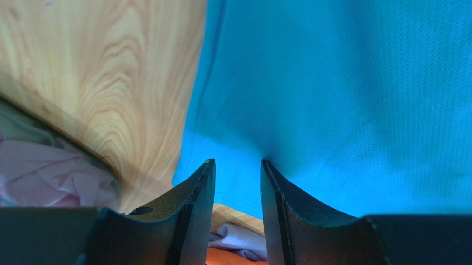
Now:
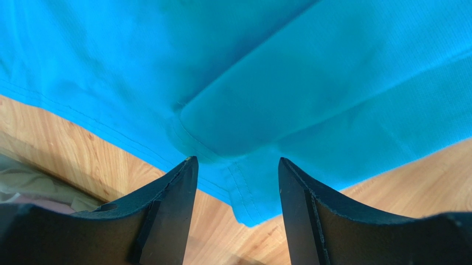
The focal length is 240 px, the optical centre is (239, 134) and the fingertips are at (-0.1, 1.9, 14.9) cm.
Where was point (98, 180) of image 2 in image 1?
[31, 90]
